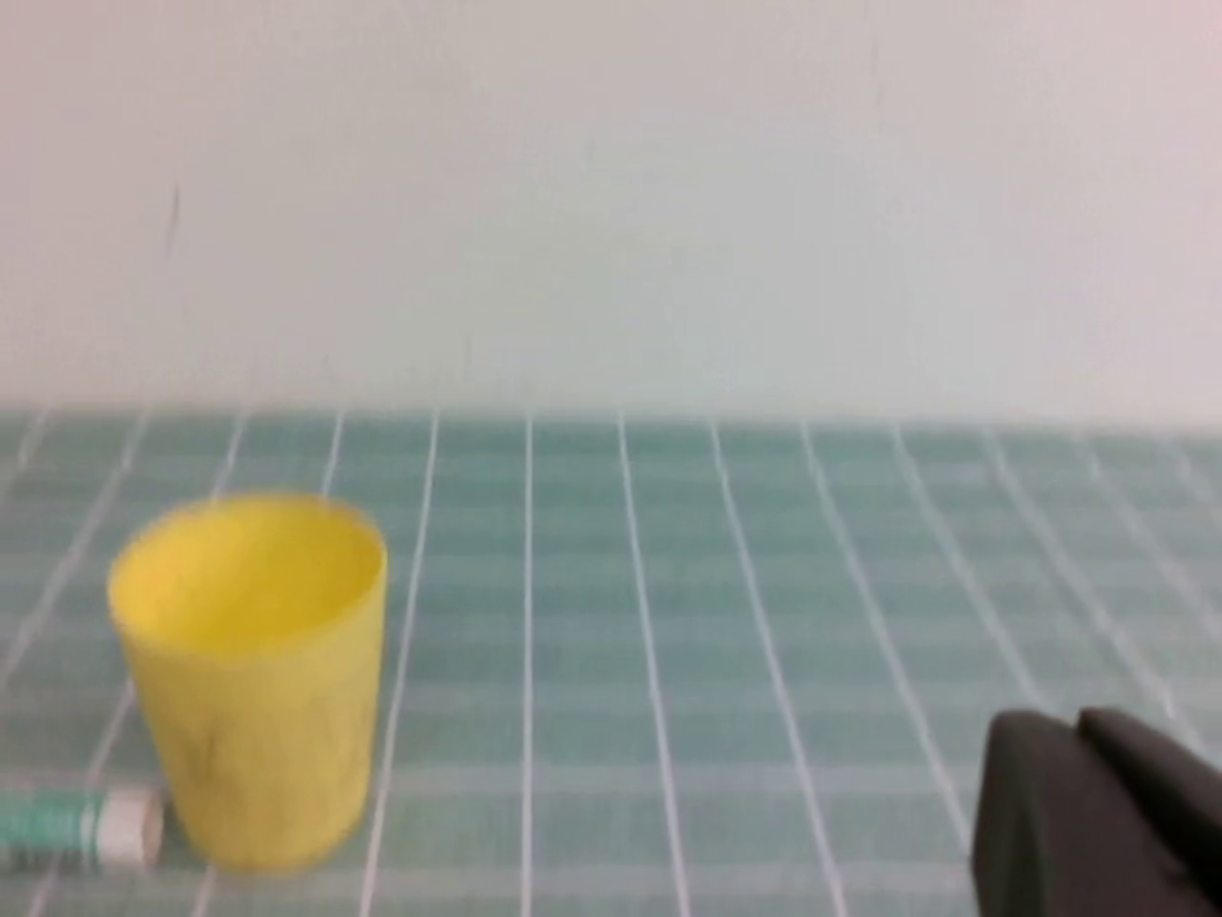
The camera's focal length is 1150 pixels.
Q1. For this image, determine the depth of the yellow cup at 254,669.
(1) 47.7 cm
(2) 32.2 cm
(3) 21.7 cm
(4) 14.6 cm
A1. 2

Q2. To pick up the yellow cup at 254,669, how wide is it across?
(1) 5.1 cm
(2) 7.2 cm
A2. 2

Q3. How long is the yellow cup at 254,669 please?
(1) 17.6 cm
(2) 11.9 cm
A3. 2

